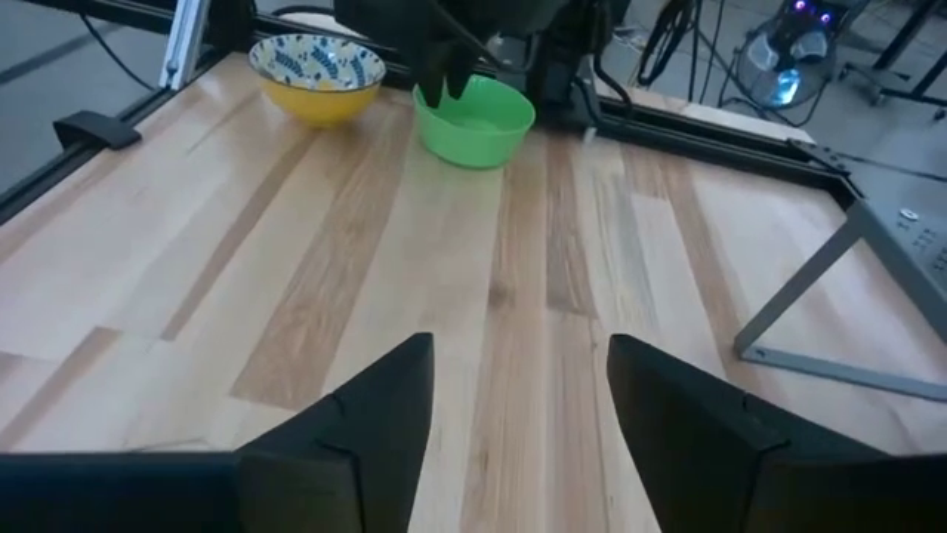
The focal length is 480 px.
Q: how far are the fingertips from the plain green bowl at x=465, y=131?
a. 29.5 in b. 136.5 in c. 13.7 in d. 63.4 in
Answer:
c. 13.7 in
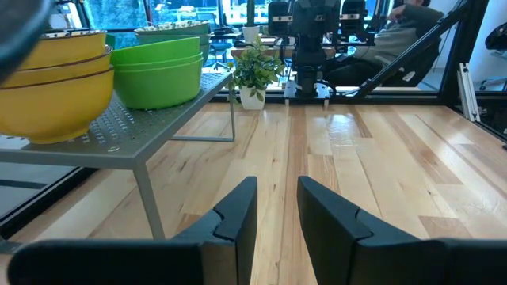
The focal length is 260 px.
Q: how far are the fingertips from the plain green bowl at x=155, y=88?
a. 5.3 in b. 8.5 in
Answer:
b. 8.5 in
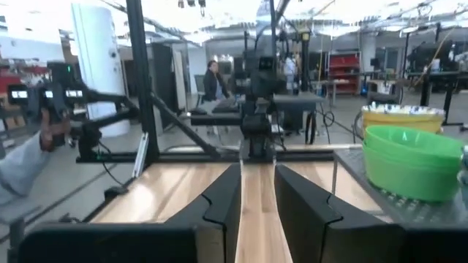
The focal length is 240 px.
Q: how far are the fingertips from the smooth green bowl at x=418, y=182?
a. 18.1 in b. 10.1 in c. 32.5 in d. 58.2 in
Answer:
b. 10.1 in
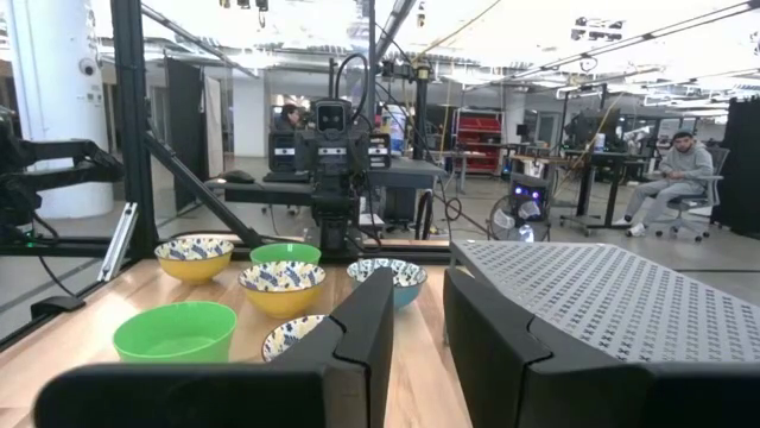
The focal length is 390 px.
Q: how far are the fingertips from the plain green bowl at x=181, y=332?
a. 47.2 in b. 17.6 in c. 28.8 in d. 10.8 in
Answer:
b. 17.6 in
